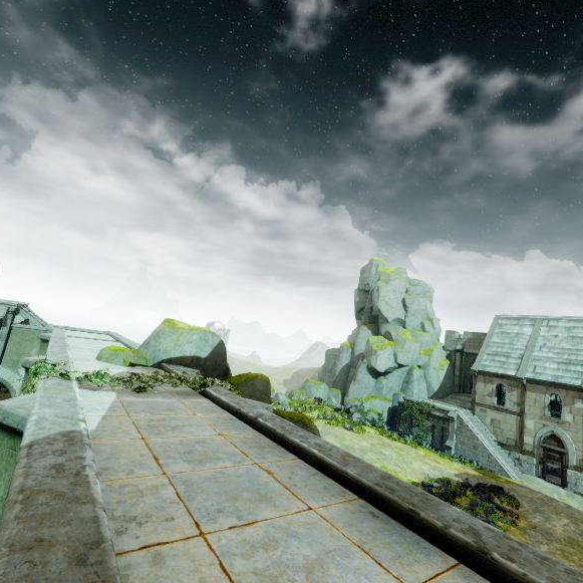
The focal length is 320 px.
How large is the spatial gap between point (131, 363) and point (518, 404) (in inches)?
1181

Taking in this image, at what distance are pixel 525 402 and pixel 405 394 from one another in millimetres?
11012

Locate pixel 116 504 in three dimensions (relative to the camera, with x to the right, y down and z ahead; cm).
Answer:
(-172, 211, 327)

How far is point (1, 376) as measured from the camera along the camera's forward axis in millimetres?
19821

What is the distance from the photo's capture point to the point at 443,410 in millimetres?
29119

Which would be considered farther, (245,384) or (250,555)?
(245,384)

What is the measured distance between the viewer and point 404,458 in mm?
24276

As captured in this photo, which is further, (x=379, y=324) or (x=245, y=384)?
(x=379, y=324)

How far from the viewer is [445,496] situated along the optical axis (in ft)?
59.7

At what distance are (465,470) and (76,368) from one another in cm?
2716

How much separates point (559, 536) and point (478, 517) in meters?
4.08

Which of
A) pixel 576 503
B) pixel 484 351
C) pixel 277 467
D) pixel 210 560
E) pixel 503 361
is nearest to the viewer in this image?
pixel 210 560

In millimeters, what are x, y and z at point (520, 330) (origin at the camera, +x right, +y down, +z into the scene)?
(22101, 3846, 30333)

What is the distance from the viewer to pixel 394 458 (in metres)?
23.6

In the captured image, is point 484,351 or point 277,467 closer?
point 277,467

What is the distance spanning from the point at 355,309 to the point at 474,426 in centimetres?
2531

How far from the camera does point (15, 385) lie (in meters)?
20.2

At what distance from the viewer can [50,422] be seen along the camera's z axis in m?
4.55

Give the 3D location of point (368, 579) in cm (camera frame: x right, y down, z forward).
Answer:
(65, 241, 269)

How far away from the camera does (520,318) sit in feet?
103

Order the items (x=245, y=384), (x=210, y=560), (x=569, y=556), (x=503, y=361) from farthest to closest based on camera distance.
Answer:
(x=503, y=361) > (x=569, y=556) > (x=245, y=384) > (x=210, y=560)

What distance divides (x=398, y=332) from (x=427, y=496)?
114 ft

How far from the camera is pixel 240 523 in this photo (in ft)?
10.6
